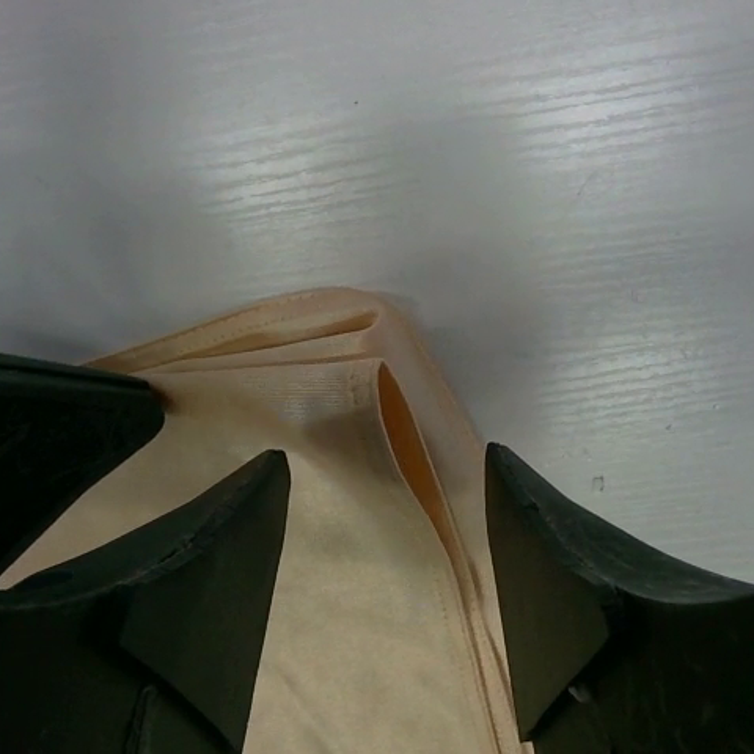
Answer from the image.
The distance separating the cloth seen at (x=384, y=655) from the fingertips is 9.4 cm.
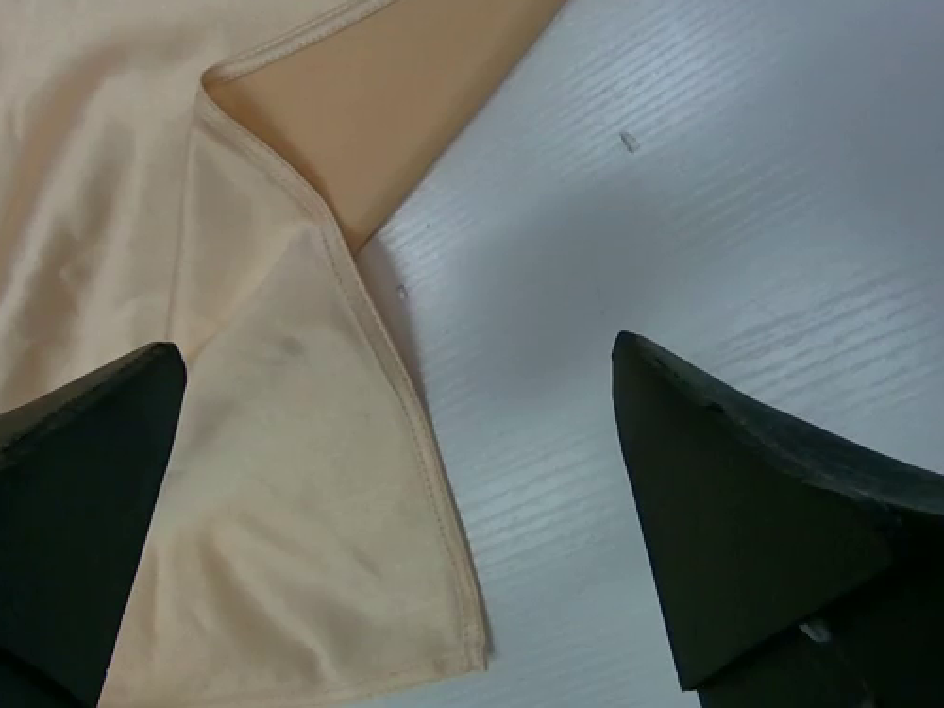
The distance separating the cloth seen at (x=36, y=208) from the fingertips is 21.1 cm.
